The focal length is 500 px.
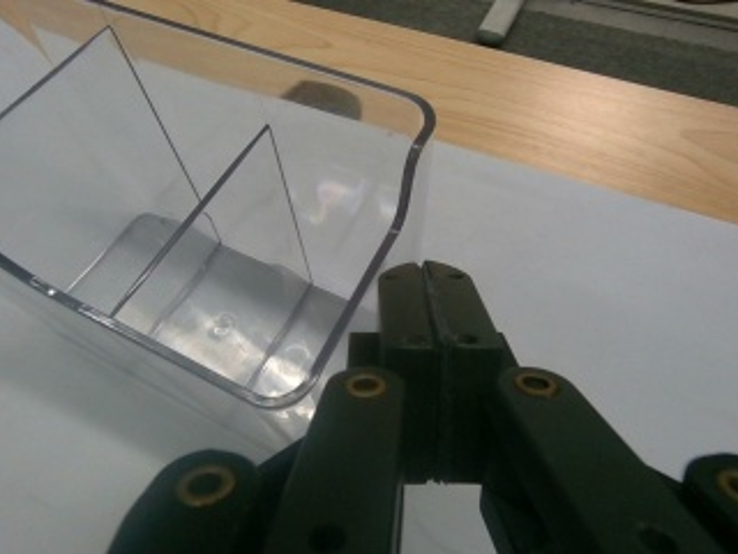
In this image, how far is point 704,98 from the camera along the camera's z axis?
3.659ft

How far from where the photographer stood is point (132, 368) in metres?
0.173

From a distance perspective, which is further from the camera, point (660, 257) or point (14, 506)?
point (660, 257)

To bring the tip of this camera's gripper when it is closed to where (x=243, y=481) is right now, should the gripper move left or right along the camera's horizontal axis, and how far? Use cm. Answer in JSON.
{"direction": "left", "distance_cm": 2.4}

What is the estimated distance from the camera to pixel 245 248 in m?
0.203

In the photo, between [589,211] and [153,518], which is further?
[589,211]

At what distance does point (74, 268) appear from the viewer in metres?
0.201

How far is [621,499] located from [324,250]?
0.513ft

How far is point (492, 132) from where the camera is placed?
0.836 ft

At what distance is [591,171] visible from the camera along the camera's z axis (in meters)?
0.239

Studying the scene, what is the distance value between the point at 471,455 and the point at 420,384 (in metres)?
0.014

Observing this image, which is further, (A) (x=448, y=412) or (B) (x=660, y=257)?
(B) (x=660, y=257)

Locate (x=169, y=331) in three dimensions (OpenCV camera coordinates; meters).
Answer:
(-0.074, 0.020, 0.186)

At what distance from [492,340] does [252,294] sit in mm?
131

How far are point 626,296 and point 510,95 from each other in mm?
136

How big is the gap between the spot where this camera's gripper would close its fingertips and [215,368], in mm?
97

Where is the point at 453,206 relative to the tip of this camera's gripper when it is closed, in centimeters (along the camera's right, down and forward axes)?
(2.5, -3.6, 9.5)

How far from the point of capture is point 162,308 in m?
0.191

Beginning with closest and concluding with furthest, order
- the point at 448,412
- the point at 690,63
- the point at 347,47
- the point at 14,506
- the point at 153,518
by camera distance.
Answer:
the point at 153,518 < the point at 448,412 < the point at 14,506 < the point at 347,47 < the point at 690,63

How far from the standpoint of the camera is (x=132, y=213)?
0.701 ft

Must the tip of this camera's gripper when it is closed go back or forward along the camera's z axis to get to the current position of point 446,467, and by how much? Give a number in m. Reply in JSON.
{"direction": "back", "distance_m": 0.034}

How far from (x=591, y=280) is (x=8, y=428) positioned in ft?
0.693

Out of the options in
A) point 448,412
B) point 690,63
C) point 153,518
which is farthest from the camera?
point 690,63

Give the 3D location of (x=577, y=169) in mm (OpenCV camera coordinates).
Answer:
(101, -52, 240)

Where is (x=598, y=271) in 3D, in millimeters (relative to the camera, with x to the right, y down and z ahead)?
(87, -2, 188)

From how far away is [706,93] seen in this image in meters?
1.120

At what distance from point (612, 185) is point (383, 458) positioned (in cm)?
21.8
